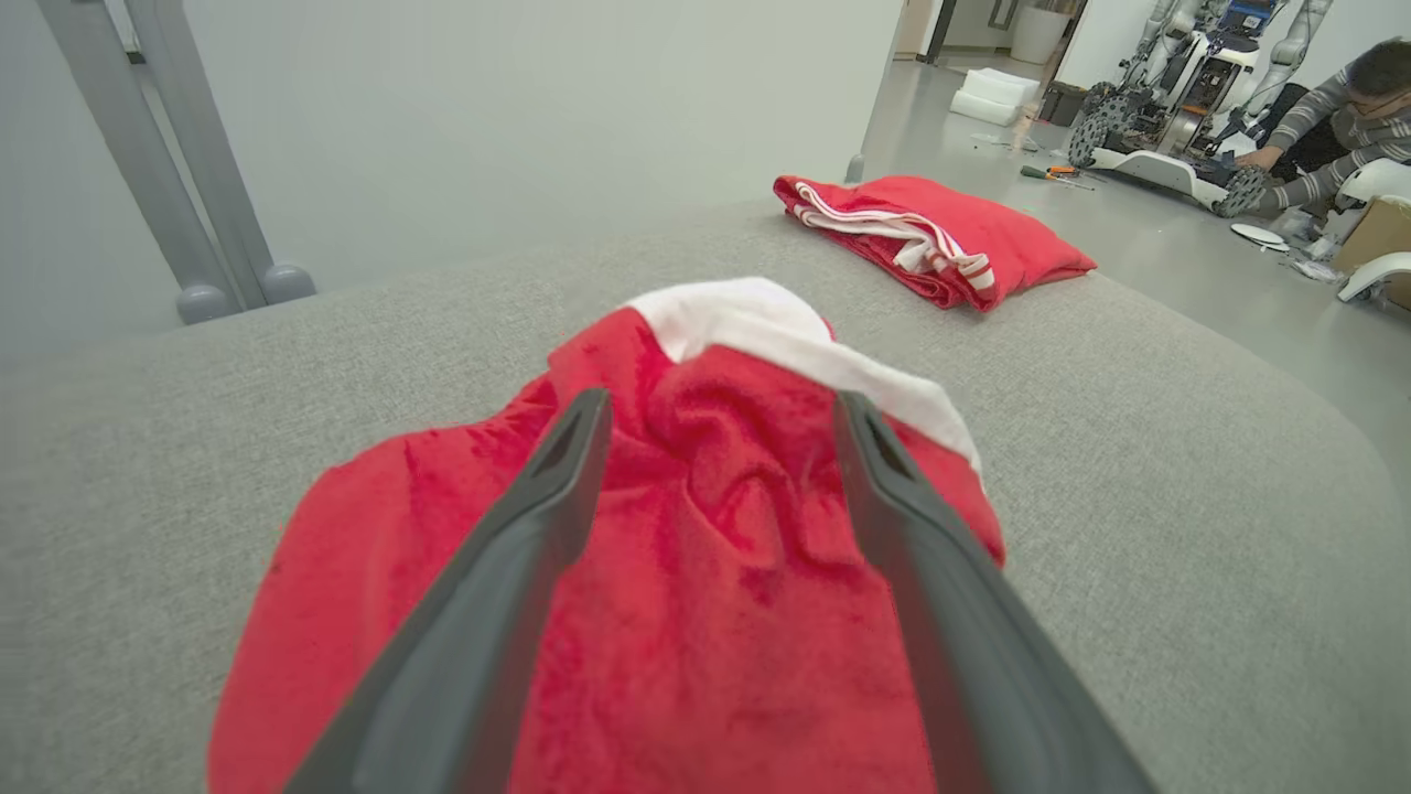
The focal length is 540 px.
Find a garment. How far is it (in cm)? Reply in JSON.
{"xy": [957, 246], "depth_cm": 33.0}
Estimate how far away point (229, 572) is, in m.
0.152
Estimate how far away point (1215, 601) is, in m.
0.200
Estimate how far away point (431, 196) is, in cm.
57.1
